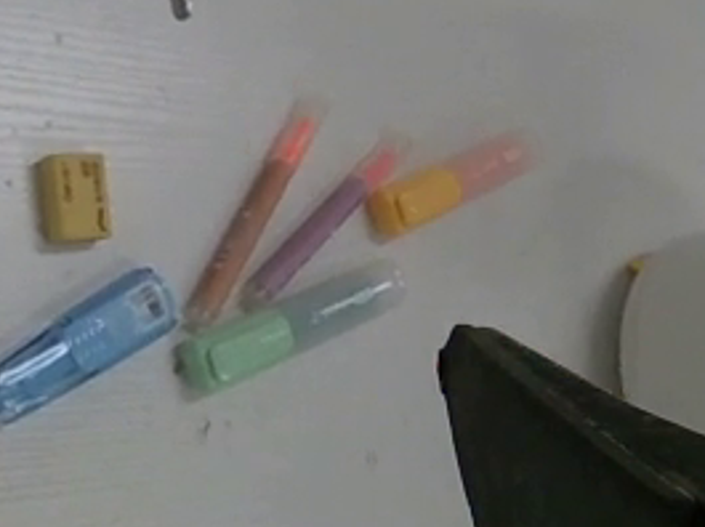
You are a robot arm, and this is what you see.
Q1. Find the depth of pixel column 695, row 421.
A1. approximately 0.540m

Q2. how far away is the markers @ column 73, row 347 from the camera in this shot
A2. approximately 0.361m

Q3. What distance separates pixel column 400, row 65 from the camera?
A3. approximately 0.507m

Q4. camera to pixel column 118, row 275 distance pls
A4. approximately 0.391m

Q5. distance pixel column 400, row 65 and the markers @ column 73, row 347
A5. approximately 0.227m

